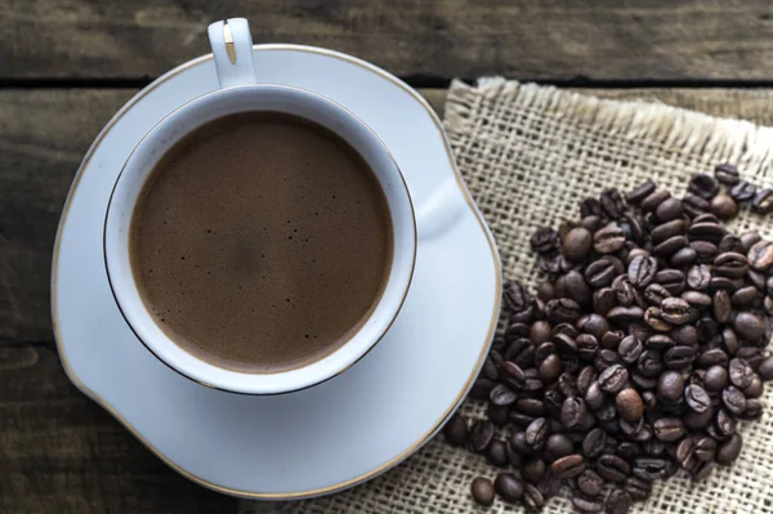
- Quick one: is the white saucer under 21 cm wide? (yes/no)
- yes
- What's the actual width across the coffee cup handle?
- about 1.1 cm
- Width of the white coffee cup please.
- about 9.1 cm
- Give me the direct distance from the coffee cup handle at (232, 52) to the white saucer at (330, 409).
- about 11.8 cm
